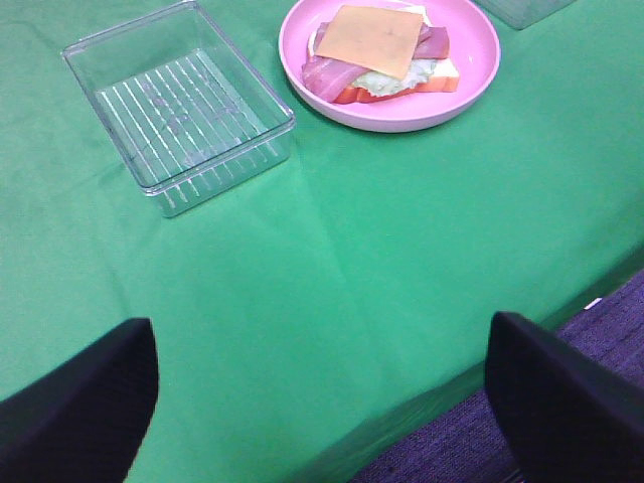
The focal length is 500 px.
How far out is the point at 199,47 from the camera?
20.20 inches

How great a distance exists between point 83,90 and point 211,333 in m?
0.240

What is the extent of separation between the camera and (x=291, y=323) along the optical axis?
362 mm

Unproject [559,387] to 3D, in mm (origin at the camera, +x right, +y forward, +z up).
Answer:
(43, 90, -30)

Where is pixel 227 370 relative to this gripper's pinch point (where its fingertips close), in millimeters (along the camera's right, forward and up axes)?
(-64, 224, -73)

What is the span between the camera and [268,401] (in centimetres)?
33.4

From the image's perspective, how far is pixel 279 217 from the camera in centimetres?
41.0

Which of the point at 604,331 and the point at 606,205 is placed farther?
the point at 604,331

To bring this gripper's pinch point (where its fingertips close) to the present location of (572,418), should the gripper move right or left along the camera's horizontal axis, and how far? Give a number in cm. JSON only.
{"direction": "right", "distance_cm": 4.3}

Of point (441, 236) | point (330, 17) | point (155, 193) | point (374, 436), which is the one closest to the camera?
point (374, 436)

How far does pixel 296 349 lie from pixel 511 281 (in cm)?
17.2

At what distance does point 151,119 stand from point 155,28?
0.091 m

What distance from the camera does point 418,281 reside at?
0.380 metres

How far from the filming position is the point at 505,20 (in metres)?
0.541

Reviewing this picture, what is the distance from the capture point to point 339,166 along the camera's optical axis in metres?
0.438

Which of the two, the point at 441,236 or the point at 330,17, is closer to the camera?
the point at 441,236

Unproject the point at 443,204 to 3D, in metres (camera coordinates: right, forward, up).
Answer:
(0.103, 0.417, 0.012)

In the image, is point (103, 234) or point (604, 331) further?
point (604, 331)

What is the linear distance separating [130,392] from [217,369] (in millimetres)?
252

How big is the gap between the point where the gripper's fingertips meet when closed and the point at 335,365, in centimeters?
23.7

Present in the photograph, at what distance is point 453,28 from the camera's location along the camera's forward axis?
515 millimetres

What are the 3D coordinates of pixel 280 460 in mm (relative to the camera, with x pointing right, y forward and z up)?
(-25, 317, -152)

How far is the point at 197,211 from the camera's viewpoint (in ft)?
1.354

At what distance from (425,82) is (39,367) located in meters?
0.389

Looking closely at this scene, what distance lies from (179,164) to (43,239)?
0.122m

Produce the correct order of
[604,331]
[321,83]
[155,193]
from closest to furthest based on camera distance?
[155,193] < [321,83] < [604,331]

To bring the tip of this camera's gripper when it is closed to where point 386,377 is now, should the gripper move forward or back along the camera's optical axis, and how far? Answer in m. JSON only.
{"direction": "forward", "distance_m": 0.223}
